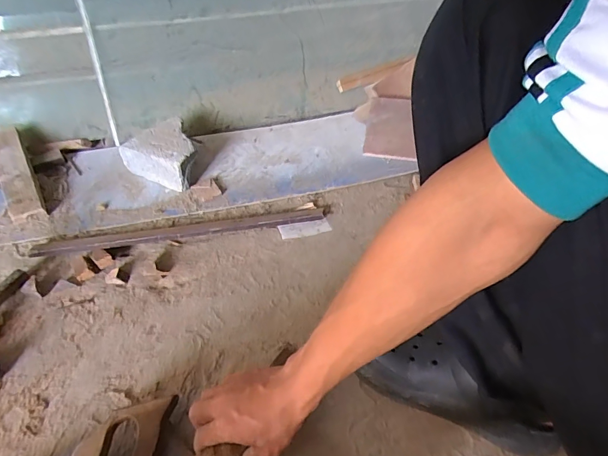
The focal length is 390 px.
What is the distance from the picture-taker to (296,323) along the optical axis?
0.586 metres

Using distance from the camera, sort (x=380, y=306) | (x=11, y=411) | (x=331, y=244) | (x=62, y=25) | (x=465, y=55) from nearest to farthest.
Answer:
(x=465, y=55) → (x=380, y=306) → (x=11, y=411) → (x=331, y=244) → (x=62, y=25)

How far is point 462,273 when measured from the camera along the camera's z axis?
261 mm

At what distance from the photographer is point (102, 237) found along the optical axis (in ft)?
2.158

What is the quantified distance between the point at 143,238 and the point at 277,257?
0.224 metres

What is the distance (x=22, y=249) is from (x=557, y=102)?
759mm

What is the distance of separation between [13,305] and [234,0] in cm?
69.2

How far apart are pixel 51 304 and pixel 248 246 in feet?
1.018

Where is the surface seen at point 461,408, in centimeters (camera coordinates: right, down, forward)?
(18.4, 21.2, 45.9)

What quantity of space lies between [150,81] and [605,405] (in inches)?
34.44

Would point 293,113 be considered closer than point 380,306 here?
No

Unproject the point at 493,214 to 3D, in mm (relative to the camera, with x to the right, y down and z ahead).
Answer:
(113, -8, 235)

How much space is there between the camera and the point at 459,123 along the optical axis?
0.283 metres

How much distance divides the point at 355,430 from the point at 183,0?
2.664 ft

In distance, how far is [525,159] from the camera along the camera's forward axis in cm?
21.3

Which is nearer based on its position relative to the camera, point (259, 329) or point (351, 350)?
point (351, 350)

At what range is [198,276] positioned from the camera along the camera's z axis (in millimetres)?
635

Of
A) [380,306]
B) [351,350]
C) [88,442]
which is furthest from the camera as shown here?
[88,442]

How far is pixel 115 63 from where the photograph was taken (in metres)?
0.789

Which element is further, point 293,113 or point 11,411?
point 293,113

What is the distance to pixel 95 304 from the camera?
59.6 cm

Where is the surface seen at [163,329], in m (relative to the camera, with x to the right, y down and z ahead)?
(-0.205, 0.148, 0.572)

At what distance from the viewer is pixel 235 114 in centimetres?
85.4
